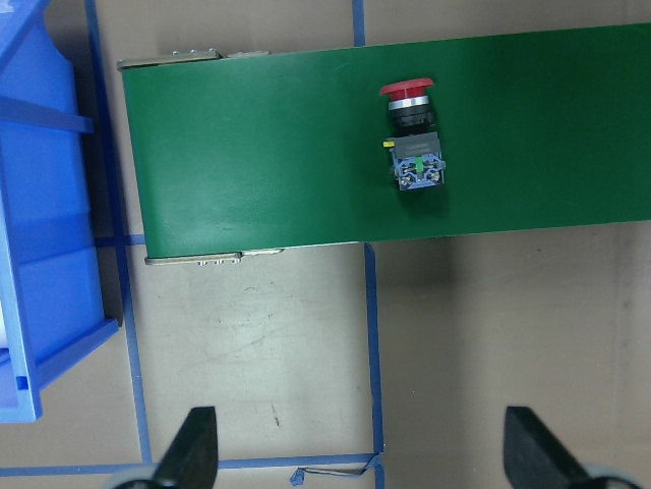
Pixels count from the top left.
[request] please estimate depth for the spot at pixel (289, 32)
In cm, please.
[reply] 42.4 centimetres.
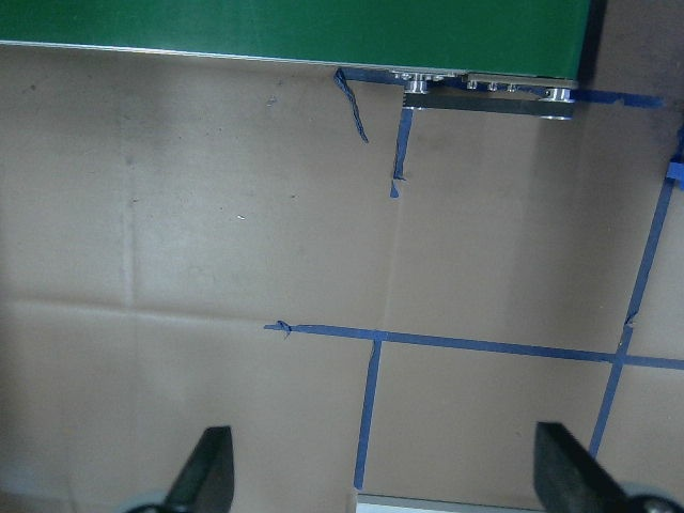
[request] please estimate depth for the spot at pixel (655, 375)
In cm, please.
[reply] 49.5 centimetres.
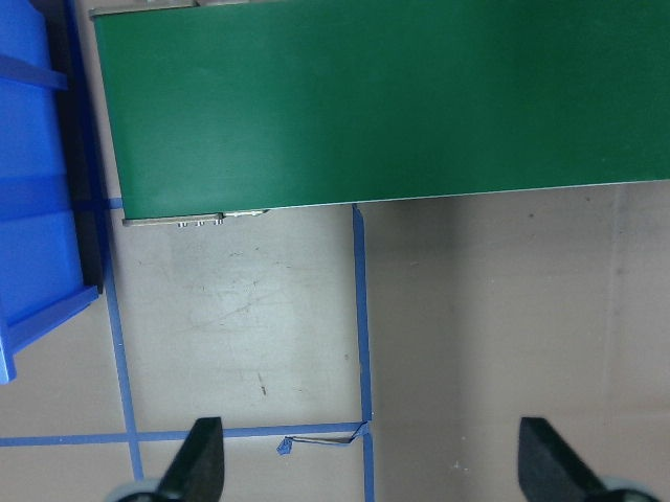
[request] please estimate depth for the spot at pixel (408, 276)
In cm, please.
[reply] 46.2 centimetres.
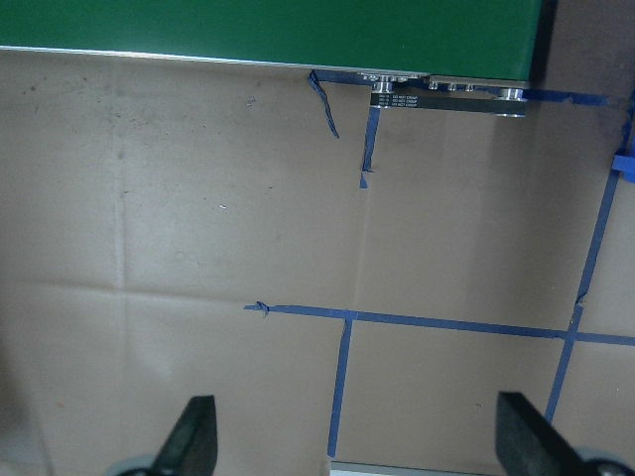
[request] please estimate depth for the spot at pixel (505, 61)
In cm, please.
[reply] 35.7 centimetres.
